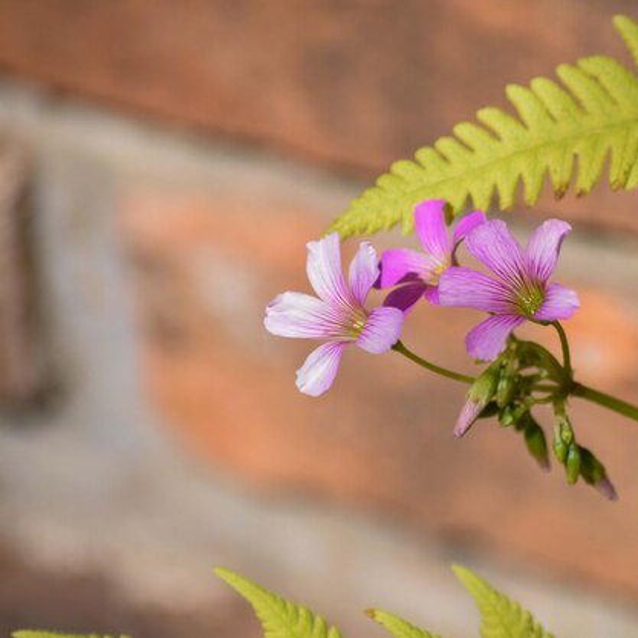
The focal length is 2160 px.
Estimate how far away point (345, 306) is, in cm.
24.8
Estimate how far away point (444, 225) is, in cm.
24.6
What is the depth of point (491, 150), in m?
0.25
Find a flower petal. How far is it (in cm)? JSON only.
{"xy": [473, 291], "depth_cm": 23.6}
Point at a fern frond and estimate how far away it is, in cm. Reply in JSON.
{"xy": [559, 139], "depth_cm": 24.9}
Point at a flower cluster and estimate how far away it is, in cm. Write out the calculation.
Pixel: (450, 288)
Edges: (306, 263), (569, 371)
Size in pixels = √((569 − 306)² + (371 − 263)²) = 284 px
Real size ≈ 3.2 cm
Depth = focal length × real size ÷ size in pixels = 2160 × 3.2 ÷ 284 = 24.3 cm
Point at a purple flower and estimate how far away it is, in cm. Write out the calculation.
Pixel: (334, 312)
Edges: (311, 395), (363, 242)
Size in pixels = √((363 − 311)² + (395 − 242)²) = 162 px
Real size ≈ 1.8 cm
Depth = focal length × real size ÷ size in pixels = 2160 × 1.8 ÷ 162 = 24.0 cm
